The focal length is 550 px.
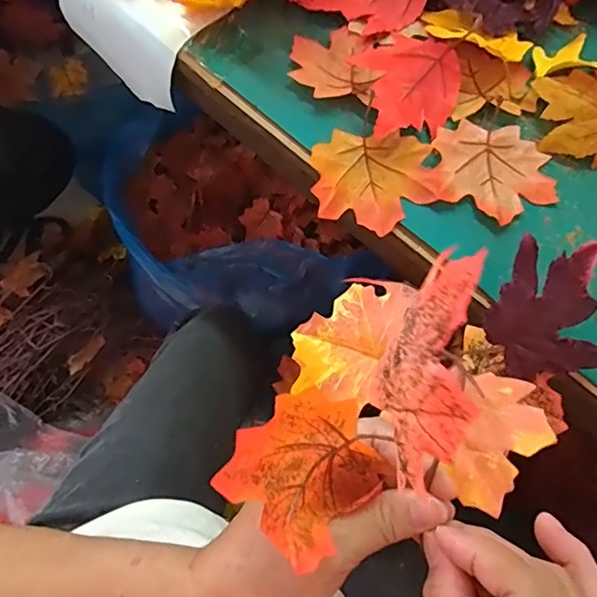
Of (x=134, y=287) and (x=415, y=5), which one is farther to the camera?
(x=134, y=287)

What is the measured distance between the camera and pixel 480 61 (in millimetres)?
440

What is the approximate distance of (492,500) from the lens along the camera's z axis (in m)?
0.244

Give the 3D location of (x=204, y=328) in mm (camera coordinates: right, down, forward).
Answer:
(-110, 35, 637)

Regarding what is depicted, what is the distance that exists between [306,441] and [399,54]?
1.030 ft

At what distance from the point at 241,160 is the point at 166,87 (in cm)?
55.7

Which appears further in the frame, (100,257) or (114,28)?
(100,257)

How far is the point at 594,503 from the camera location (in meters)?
0.714

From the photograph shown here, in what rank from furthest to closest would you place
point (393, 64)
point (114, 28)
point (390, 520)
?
point (114, 28)
point (393, 64)
point (390, 520)

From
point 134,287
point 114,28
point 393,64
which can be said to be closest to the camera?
point 393,64

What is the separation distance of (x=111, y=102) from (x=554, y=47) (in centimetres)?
76.7

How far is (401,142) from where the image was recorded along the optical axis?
40.1 centimetres

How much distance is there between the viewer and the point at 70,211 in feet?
4.243

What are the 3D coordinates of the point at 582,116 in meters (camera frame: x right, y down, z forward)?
(0.208, -0.133, 0.401)

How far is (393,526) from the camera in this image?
9.42 inches

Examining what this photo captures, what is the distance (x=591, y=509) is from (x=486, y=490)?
1.911 ft

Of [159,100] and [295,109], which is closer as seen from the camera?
[295,109]

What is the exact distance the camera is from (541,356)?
1.101 ft

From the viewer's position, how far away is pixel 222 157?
1018mm

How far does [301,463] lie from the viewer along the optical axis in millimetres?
239

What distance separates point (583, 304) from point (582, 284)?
12 mm

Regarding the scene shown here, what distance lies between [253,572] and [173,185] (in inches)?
36.15

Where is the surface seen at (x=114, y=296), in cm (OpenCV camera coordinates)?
(-33.1, -0.4, 98.5)
